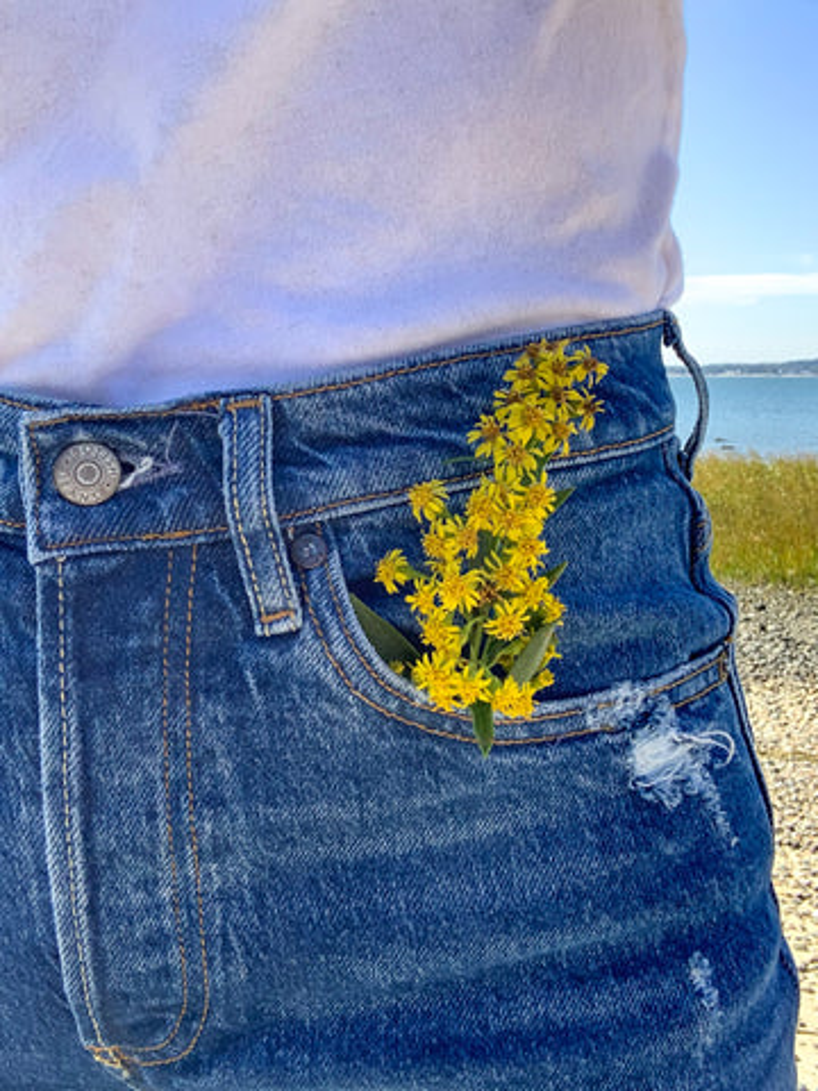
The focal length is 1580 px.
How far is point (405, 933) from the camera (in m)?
0.406
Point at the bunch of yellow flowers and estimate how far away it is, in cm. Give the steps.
Location: (498, 546)
Endpoints: (480, 746), (548, 342)
Size in pixels = √((548 - 480)² + (746 - 342)²) = 410 px
Physical size ≈ 10.4 cm
Distance = focal length · physical size / size in pixels = 1580 · 10.4 / 410 = 40.1 cm
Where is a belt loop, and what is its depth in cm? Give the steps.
Location: (257, 514)
Endpoints: (239, 398), (276, 633)
Size in pixels = √((276 - 239)² + (633 - 398)²) = 238 px
Physical size ≈ 6.0 cm
Distance = focal length · physical size / size in pixels = 1580 · 6.0 / 238 = 39.8 cm
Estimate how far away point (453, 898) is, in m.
0.406
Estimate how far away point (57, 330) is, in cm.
42.6
